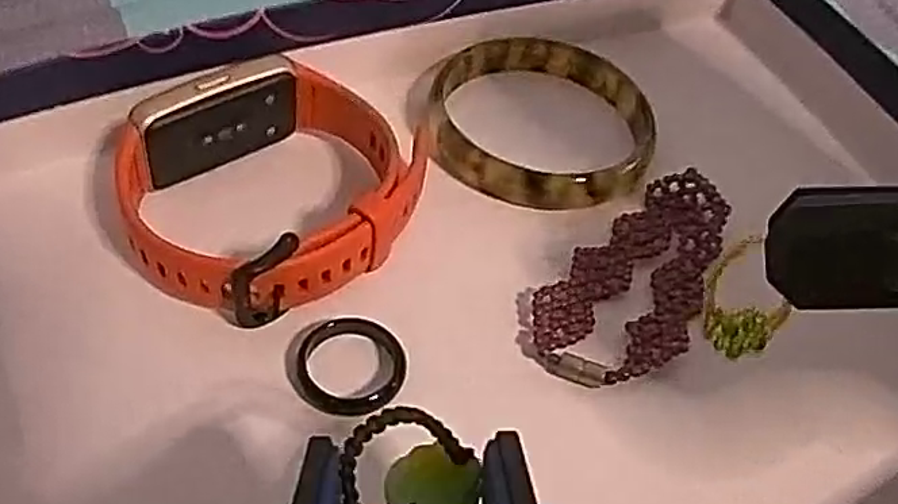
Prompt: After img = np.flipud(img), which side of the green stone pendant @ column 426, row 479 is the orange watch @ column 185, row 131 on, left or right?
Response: Left.

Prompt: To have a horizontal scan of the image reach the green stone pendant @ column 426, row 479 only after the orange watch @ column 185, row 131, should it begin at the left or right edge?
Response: Left.

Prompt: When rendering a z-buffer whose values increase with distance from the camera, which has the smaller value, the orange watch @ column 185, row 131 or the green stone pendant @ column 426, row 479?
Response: The green stone pendant.

